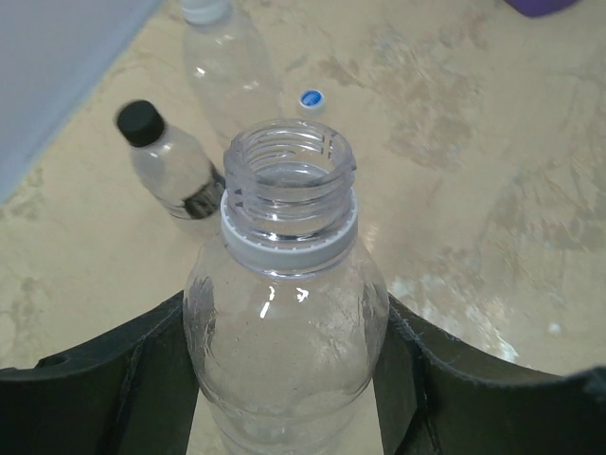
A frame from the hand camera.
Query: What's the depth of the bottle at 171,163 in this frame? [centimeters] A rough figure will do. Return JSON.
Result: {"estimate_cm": 28}
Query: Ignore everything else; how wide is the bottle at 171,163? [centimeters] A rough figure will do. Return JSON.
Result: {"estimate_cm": 5}
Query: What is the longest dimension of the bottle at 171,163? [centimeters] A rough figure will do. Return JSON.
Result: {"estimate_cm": 11}
